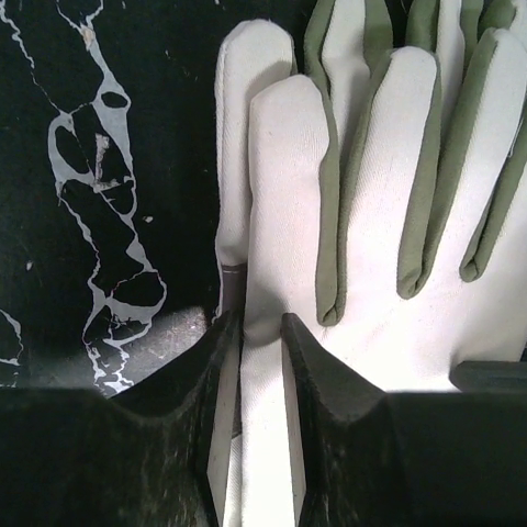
Prompt: For alignment with the glove near (413, 220), would you move the gripper left or right?
1) right
2) left
Response: 1)

Prompt: What is the projected distance from the fingertips to the glove near (413, 220) along the approach direction? (Unit: inches)
Response: 1 inch

